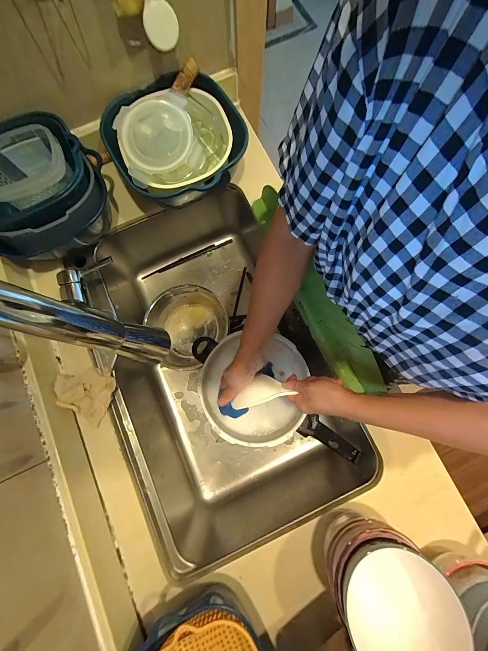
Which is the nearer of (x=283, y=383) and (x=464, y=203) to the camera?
(x=464, y=203)

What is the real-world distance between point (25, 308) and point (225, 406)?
14.43 inches

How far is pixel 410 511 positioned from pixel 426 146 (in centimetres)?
54.1

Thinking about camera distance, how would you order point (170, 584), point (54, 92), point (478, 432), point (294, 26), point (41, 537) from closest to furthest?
point (478, 432) < point (41, 537) < point (170, 584) < point (54, 92) < point (294, 26)

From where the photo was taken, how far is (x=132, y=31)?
425mm

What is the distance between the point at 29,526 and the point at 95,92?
2.458 ft

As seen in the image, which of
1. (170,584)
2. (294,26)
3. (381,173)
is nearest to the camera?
(381,173)

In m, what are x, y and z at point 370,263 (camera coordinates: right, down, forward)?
(0.118, -0.059, 0.229)

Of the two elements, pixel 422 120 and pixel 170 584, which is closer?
pixel 422 120

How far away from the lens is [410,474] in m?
0.434

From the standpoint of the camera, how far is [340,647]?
1.033 ft

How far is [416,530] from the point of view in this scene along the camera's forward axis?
0.426 metres

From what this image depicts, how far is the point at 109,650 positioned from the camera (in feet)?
1.112

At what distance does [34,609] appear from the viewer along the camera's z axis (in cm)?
29.1

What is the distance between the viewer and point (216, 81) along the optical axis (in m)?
0.491

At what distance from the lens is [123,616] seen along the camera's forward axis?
0.395 m

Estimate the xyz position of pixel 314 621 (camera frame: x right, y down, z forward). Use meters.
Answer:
(0.117, 0.493, 0.422)

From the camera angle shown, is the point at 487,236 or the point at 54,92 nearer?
the point at 487,236

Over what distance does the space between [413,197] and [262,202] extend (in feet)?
1.258

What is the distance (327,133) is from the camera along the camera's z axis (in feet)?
0.646

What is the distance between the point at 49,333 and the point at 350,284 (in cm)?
27.0

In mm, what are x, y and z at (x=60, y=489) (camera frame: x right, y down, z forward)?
(-287, 256, 383)

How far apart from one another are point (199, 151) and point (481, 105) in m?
0.405
